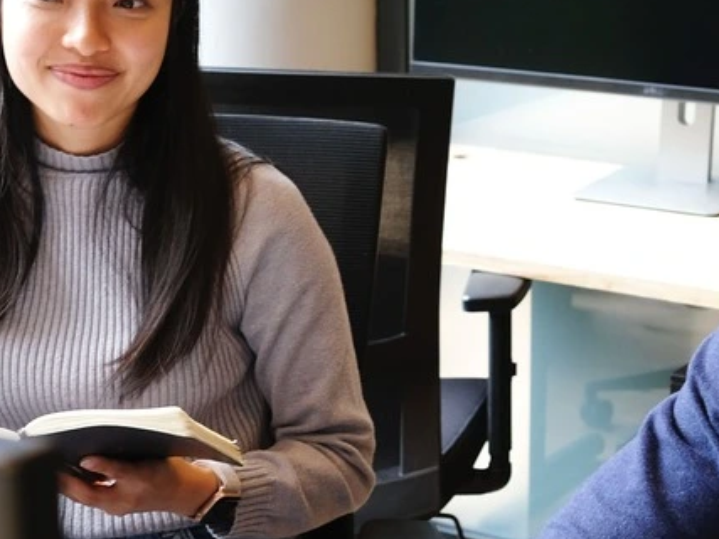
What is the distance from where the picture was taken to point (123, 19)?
1.93 metres

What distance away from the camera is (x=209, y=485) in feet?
5.68

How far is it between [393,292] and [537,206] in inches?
28.2

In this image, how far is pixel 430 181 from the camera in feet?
7.29

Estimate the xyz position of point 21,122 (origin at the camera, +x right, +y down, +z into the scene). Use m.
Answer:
(-0.37, -0.16, 1.98)

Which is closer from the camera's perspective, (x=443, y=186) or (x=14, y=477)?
(x=14, y=477)

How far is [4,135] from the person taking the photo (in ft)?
6.43

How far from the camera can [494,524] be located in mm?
3312

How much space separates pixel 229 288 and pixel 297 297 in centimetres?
7

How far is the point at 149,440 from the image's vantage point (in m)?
1.57

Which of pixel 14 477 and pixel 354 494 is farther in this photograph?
pixel 354 494

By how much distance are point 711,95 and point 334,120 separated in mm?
832

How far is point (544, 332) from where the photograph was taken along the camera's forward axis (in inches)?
124

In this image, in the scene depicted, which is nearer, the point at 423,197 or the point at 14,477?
the point at 14,477

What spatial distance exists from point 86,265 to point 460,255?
811 mm

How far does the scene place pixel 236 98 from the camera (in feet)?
7.38

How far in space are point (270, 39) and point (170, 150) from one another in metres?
1.44

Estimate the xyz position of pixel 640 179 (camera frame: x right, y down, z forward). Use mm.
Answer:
(471, -151, 2997)

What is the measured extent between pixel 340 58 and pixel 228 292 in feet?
5.48

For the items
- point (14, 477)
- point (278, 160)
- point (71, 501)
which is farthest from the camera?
point (278, 160)

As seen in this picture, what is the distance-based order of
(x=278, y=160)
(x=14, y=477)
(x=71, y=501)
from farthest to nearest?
1. (x=278, y=160)
2. (x=71, y=501)
3. (x=14, y=477)

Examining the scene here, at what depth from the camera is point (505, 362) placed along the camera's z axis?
250 cm

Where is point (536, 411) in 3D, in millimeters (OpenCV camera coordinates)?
(315, 253, 3190)
